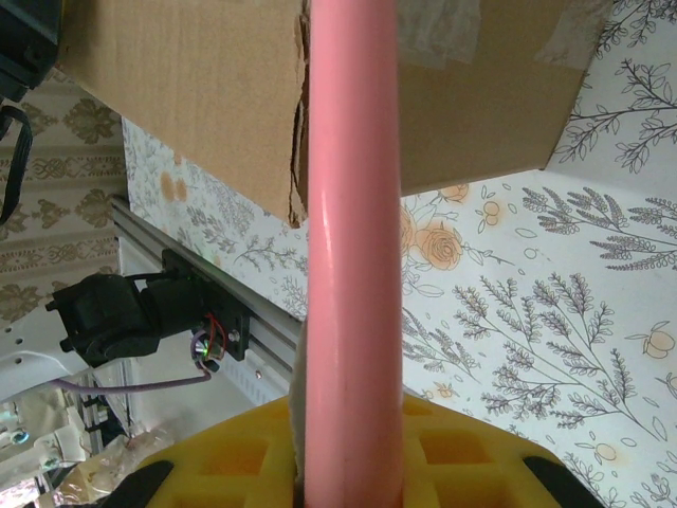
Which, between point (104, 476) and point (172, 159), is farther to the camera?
point (104, 476)

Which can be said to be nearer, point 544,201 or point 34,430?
point 544,201

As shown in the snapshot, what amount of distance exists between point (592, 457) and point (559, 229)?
4.93 inches

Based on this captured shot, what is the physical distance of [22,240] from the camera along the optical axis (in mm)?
629

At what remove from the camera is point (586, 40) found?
173 mm

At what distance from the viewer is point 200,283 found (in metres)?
0.494

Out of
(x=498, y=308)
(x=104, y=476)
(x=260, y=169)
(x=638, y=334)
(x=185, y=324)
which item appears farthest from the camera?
(x=104, y=476)

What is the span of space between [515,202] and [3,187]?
689 millimetres

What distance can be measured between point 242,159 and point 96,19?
0.359 feet

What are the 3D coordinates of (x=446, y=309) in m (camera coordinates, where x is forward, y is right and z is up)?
(0.267, 0.068, -0.036)

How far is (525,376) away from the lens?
238 mm

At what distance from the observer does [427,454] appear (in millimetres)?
71

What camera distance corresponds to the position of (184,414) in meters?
0.669

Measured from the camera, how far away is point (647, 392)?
0.642 ft

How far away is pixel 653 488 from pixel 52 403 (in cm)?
141.5

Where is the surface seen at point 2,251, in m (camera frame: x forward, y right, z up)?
(0.615, -0.511, 0.004)

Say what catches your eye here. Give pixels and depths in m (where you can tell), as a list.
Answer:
- floral table [550, 318]: 0.221 m
- cardboard box [190, 95]

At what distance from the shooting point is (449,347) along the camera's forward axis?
0.272 meters
